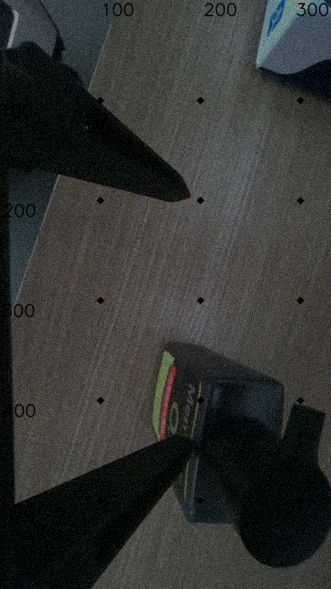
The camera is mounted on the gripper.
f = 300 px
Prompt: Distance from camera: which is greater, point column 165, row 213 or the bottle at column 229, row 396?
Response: Point column 165, row 213

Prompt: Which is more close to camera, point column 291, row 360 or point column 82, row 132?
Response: Point column 82, row 132

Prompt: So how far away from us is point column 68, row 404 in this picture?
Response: 20.7 cm

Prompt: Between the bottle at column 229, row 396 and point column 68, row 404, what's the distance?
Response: 13.0 cm

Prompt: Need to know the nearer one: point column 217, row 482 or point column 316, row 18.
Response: Point column 217, row 482

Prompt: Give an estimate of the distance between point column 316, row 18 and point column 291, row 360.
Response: 23.4 cm

